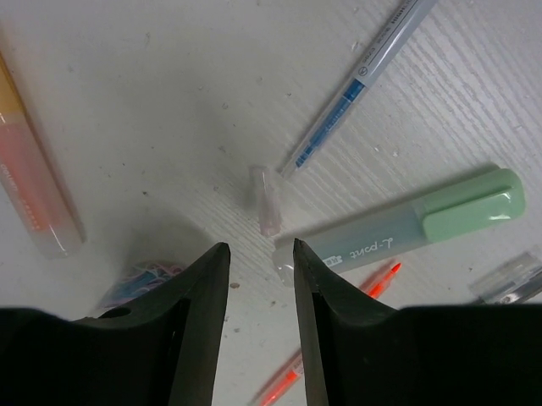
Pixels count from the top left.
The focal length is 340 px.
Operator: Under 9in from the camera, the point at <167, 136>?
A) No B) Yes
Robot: B
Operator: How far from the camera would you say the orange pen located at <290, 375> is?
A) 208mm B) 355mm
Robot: A
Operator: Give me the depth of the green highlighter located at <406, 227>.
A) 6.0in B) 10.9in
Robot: A
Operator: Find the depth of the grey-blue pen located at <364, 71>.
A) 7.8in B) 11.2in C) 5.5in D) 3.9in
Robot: C
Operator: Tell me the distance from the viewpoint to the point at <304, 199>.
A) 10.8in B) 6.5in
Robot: B
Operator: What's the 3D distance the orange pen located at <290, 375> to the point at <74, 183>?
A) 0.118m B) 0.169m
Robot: B
